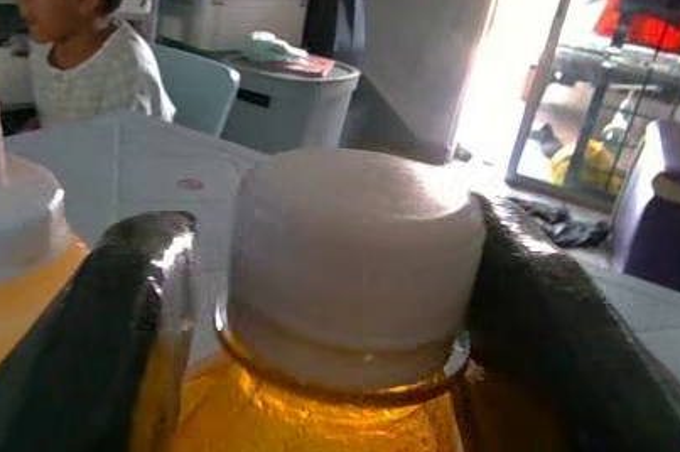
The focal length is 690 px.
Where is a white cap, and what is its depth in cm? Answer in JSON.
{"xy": [358, 245], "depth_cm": 7.2}
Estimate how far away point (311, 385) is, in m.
0.077
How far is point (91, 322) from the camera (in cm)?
6.6
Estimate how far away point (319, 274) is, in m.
0.073
